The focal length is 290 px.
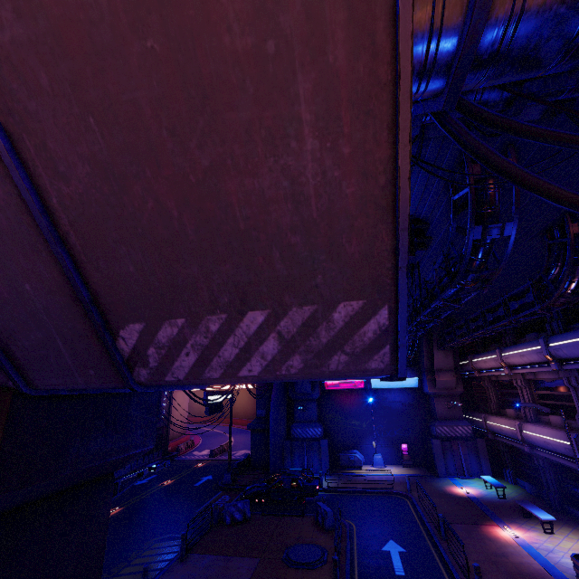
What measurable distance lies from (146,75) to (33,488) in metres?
4.91

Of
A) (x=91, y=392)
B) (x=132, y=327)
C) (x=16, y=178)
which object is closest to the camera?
(x=16, y=178)

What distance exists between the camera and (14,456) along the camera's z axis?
3.44m

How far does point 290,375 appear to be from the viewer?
2920 millimetres

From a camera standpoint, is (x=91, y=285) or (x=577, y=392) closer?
(x=91, y=285)

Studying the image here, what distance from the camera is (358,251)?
2262mm

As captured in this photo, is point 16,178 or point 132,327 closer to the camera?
point 16,178

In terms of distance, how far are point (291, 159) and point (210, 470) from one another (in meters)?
33.6

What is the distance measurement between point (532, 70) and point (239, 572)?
17.7 meters

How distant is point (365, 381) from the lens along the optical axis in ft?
97.1

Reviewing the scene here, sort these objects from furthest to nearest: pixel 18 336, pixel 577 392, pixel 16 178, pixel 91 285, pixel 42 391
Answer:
1. pixel 577 392
2. pixel 42 391
3. pixel 18 336
4. pixel 91 285
5. pixel 16 178

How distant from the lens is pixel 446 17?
2.77m

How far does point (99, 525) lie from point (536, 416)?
23261 millimetres

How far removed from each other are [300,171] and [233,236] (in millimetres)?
720

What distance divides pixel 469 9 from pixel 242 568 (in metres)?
18.0

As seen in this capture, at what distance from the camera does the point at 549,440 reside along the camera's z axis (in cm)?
1567

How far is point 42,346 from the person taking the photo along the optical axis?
123 inches

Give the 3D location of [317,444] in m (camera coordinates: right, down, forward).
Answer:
(2.56, 13.95, 26.03)

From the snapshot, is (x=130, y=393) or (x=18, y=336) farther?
(x=130, y=393)

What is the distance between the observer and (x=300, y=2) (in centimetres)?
164

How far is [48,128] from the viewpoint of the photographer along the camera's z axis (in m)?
2.10

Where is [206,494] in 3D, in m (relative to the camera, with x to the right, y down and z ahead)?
(-6.34, 15.70, 22.19)

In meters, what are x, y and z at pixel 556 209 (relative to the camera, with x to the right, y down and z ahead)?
(9.01, -2.70, 9.76)
